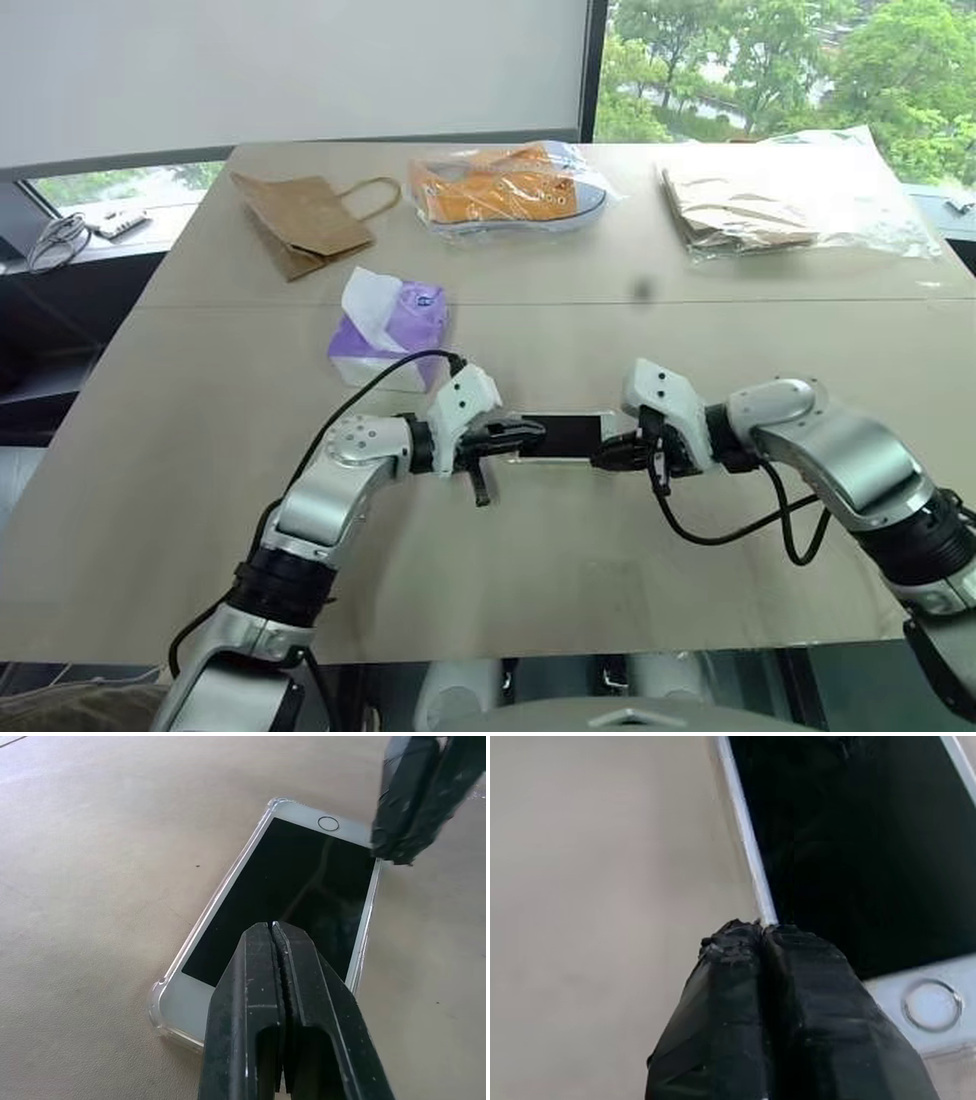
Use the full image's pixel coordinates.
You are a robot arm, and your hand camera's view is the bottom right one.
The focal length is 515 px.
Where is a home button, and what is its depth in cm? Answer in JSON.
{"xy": [933, 1005], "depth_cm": 10.6}
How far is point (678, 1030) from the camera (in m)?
0.07
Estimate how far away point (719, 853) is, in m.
0.13
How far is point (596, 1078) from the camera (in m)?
0.12
